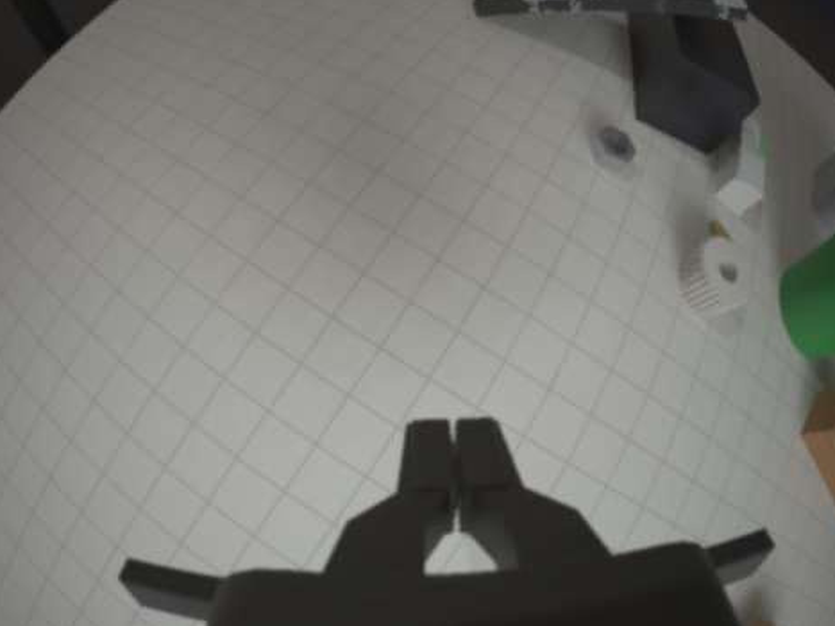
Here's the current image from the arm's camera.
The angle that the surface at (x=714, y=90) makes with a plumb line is 0 degrees.
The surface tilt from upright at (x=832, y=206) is 0 degrees.
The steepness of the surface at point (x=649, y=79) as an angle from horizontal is 90 degrees.
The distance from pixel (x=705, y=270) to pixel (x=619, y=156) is 6 centimeters.
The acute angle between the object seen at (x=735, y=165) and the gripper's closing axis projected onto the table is 57 degrees.
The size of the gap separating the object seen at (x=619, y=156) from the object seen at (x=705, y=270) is 5 centimeters.
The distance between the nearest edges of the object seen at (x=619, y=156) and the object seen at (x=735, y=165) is 6 centimeters.
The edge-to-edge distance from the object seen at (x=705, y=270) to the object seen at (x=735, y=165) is 4 centimeters.
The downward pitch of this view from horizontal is 73 degrees.
